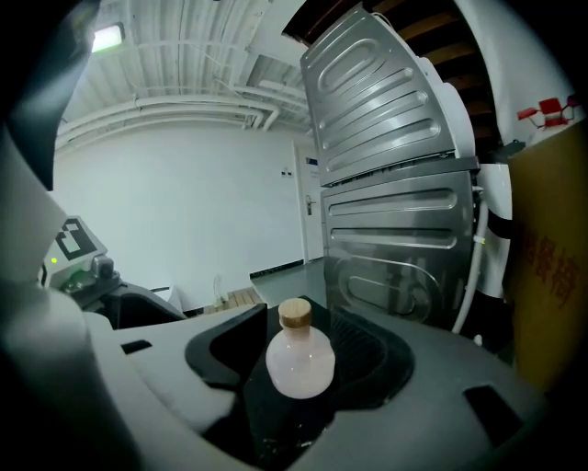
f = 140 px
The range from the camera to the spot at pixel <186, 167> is 1.35 m.
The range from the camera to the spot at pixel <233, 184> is 1.65 m.
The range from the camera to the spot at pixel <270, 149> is 1.86 m.
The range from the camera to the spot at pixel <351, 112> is 0.36 m.
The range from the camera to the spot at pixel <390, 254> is 0.36 m.
